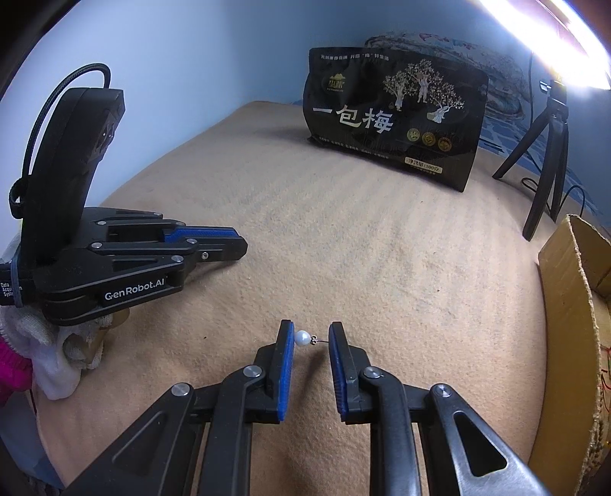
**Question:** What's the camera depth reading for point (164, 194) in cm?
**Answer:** 26.8

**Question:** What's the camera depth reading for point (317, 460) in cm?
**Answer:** 9.2

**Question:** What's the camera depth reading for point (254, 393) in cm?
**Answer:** 6.7

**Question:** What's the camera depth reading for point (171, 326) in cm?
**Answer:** 14.9

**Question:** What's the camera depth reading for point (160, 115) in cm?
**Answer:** 32.3

